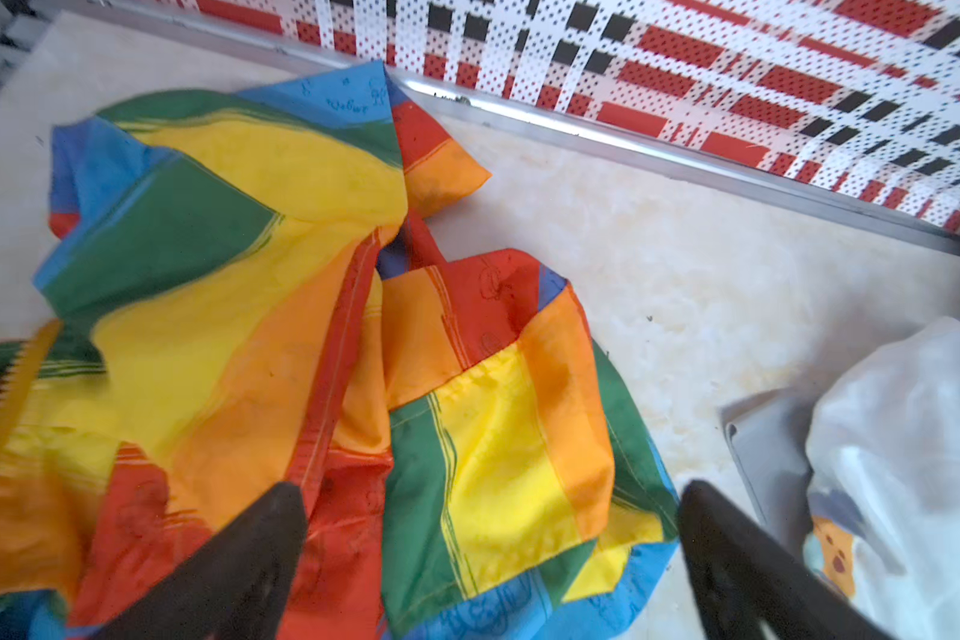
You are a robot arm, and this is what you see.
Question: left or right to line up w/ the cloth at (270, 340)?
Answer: left

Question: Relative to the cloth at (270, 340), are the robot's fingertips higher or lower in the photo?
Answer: lower

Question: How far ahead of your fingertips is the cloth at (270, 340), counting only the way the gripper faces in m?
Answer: 0.07 meters

